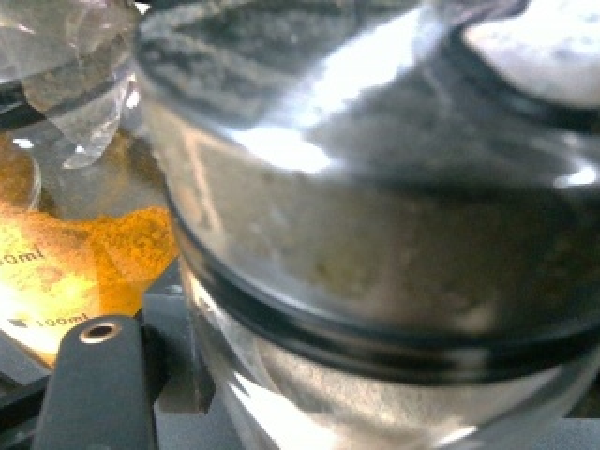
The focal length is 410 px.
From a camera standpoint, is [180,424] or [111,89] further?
[180,424]

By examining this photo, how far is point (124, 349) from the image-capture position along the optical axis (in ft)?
0.213

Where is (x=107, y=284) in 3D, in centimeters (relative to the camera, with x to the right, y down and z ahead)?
(-4.4, 1.3, 9.6)

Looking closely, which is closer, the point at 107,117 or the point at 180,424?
the point at 107,117

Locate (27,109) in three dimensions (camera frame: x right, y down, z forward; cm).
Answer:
(-4.2, -1.8, 6.6)

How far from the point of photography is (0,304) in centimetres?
9.1

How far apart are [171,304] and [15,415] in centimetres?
2.8

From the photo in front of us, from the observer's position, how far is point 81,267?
0.091m

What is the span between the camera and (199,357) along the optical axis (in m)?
0.076

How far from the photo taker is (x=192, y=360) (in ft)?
0.246

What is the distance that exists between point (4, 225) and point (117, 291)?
0.025 m

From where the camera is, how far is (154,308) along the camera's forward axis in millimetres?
75

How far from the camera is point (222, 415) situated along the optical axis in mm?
98

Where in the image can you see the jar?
(402,244)

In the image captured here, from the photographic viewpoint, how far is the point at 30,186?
0.075 meters

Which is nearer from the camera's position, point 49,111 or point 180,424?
point 49,111

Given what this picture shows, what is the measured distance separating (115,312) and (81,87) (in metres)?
0.044
